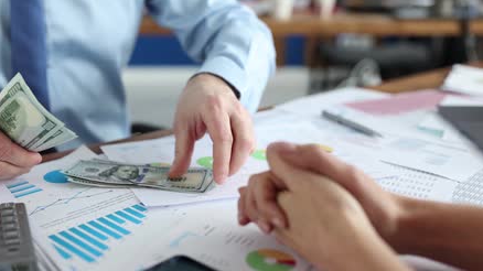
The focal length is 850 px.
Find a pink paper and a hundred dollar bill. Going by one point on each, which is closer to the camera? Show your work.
Pink paper: pixel (400, 103), depth ~ 117.2 cm
Hundred dollar bill: pixel (140, 176), depth ~ 87.2 cm
Comparison: 87.2 < 117.2
Answer: hundred dollar bill
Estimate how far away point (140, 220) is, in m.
0.787
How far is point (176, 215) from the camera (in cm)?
79.7
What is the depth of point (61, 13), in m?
1.135
